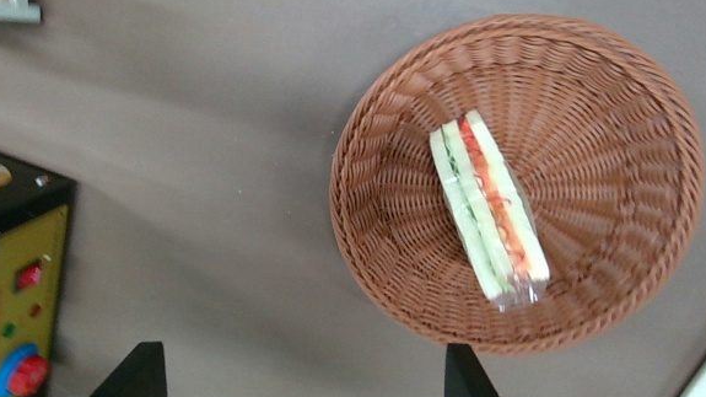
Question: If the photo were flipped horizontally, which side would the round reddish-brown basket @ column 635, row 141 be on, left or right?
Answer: left

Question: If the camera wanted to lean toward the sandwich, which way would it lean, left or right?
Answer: right

